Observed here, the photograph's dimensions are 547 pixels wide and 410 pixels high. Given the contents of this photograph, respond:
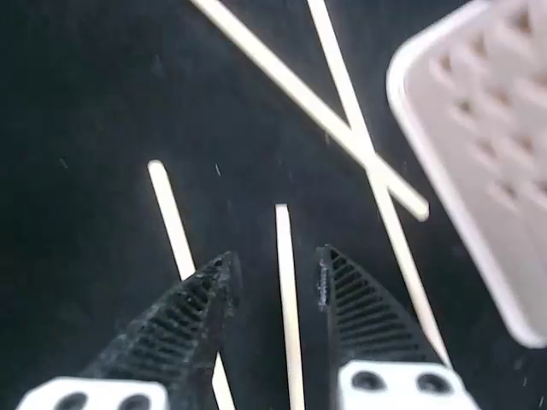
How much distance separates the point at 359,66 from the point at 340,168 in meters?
0.042

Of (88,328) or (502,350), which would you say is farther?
(502,350)

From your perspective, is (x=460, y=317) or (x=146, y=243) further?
(x=460, y=317)

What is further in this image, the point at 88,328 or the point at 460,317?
the point at 460,317

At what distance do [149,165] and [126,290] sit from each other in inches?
1.89

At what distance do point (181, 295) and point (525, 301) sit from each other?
143 mm

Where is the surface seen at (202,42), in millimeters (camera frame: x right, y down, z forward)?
(-24, -58, 144)

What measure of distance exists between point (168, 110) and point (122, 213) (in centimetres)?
4.2

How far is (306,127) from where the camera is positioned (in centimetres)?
15.5

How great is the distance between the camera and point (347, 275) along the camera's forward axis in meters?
0.111

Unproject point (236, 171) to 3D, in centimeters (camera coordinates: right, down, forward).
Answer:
(-1.3, -1.1, 15.1)

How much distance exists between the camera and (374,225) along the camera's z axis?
16.4cm

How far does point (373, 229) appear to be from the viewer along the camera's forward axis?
6.46 inches

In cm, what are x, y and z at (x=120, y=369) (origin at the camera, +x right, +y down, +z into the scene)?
(-3.1, 3.5, 8.1)

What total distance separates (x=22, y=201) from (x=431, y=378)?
137 millimetres

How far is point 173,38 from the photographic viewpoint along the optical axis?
5.59 inches

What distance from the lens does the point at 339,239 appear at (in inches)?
6.35

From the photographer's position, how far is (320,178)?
0.158 metres

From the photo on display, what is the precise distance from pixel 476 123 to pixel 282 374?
0.398 feet

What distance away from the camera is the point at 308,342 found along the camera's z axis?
16.3 cm

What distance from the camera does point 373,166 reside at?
0.162 meters
